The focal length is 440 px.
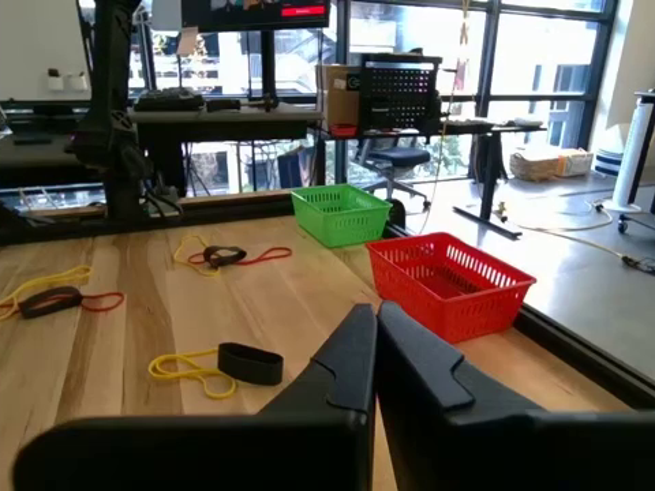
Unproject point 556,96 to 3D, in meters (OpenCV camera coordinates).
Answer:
(2.476, -1.617, 4.711)

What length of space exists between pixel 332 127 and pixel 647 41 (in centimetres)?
439.0

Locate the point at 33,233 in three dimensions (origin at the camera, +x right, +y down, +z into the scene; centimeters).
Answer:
(-43.4, -1.7, 65.8)

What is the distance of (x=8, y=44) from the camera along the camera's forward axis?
2562 mm

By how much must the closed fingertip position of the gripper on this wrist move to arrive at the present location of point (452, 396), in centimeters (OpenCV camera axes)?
(0.4, 0.2, -4.8)

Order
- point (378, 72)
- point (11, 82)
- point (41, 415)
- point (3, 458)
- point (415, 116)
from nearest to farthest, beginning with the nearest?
point (3, 458)
point (41, 415)
point (378, 72)
point (415, 116)
point (11, 82)

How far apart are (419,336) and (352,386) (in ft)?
0.075

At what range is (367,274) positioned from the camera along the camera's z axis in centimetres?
55.5

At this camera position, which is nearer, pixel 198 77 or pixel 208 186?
pixel 198 77

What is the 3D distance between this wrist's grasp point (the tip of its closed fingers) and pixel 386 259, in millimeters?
355

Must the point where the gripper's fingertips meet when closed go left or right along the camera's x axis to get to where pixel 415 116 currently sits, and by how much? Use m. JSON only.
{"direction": "right", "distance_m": 0.480}

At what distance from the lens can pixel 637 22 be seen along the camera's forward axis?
14.846 feet

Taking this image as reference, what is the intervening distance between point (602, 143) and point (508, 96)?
1.299 m

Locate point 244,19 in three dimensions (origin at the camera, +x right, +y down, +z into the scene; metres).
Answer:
(-0.220, -0.604, 1.184)

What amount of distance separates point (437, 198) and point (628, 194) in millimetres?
1510

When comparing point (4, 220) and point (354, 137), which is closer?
point (4, 220)

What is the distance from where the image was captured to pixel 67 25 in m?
2.597

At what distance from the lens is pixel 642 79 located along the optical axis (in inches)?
188.33

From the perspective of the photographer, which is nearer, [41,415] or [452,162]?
[41,415]

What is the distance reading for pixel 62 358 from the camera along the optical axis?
1.286ft

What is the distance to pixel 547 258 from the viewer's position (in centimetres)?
275.3

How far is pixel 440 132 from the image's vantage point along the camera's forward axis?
2.554 metres

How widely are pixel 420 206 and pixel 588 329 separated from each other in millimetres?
1818

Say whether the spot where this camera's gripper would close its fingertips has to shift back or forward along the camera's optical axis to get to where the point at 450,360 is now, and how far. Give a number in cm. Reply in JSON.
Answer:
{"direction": "back", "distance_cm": 3.7}

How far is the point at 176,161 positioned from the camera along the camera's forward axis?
1072 millimetres

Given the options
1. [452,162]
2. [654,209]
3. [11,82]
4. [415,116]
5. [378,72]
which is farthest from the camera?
[452,162]

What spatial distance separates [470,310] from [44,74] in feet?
10.137
